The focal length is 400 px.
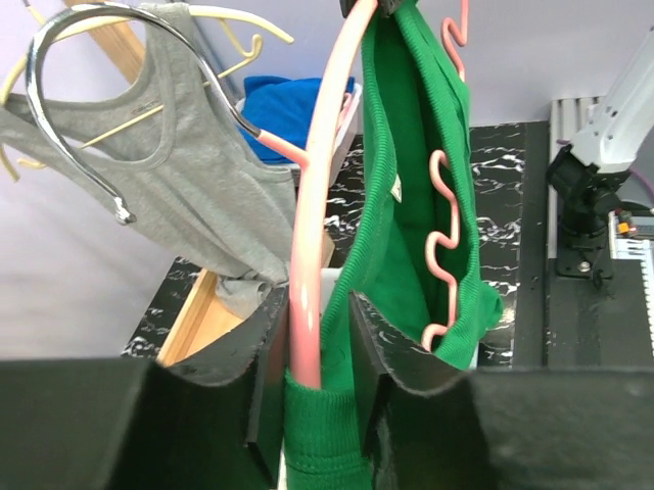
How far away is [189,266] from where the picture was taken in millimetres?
869

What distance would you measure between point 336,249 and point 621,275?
45.0 cm

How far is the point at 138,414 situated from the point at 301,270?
0.318ft

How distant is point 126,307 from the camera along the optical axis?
79.5 cm

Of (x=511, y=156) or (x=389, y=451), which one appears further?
(x=511, y=156)

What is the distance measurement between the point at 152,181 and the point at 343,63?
0.453 meters

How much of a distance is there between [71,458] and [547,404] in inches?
1.47

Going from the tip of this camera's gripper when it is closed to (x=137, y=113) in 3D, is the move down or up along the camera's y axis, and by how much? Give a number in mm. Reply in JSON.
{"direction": "up", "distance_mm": 184}

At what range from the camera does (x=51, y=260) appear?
65.5 centimetres

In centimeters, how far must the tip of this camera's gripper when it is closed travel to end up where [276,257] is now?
52.6

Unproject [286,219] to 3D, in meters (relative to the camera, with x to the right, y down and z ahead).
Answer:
(-0.066, -0.045, 0.627)

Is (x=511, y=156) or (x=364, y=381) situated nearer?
(x=364, y=381)

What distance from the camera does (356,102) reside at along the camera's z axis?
2.752ft

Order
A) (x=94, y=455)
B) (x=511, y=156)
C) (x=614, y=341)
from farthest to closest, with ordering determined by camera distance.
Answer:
(x=511, y=156) → (x=614, y=341) → (x=94, y=455)

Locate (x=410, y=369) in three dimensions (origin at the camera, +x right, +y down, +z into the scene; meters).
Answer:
(0.016, 0.023, 0.077)

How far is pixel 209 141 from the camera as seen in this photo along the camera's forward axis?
19.81 inches

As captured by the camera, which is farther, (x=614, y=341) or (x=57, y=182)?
(x=57, y=182)

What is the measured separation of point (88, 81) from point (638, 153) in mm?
959

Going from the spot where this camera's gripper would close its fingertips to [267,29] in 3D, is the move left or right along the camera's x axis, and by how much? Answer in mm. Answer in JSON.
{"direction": "left", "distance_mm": 62}

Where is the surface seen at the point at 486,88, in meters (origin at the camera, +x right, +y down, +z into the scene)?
(0.324, -0.329, 0.809)

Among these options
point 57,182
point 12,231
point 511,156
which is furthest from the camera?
point 511,156

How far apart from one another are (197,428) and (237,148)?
0.520m

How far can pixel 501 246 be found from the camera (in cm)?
65.0

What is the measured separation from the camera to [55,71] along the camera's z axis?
25.36 inches

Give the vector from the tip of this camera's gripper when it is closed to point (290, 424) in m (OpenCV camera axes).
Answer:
(-0.009, 0.032, -0.032)

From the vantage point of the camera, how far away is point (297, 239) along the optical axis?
0.132 metres

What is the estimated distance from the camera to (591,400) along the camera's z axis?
0.033 meters
